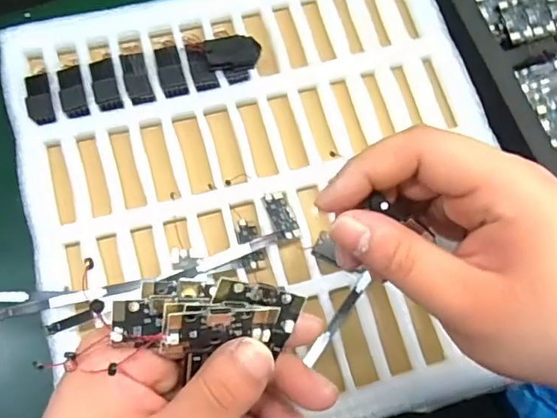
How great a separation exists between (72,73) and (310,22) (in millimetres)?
195

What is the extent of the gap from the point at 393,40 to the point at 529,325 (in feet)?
0.954

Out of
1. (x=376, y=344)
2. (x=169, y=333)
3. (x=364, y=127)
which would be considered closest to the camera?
(x=169, y=333)

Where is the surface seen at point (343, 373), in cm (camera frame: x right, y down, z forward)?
(4.3, 11.0, 34.3)

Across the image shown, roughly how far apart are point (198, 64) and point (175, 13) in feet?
0.175

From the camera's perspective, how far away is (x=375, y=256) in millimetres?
199

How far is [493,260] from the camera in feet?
0.637

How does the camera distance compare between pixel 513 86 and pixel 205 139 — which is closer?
pixel 205 139

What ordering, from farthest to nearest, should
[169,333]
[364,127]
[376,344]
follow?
[364,127]
[376,344]
[169,333]

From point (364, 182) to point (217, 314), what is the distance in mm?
75

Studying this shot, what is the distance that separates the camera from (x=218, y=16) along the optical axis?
0.406 meters

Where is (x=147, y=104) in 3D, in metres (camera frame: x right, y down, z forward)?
(-0.100, -0.080, 0.380)

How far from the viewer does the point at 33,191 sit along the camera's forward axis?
0.356m

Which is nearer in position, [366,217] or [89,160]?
[366,217]

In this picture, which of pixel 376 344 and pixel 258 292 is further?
pixel 376 344

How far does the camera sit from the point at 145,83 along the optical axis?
38.1 centimetres

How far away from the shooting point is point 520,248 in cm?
18.6

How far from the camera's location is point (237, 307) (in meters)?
0.184

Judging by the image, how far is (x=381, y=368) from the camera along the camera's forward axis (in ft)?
1.139

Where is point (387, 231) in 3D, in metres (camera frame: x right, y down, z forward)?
(0.043, 0.009, 0.199)

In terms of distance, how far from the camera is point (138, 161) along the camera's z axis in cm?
37.3

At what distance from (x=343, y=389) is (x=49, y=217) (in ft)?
0.777

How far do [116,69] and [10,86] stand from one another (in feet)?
0.261
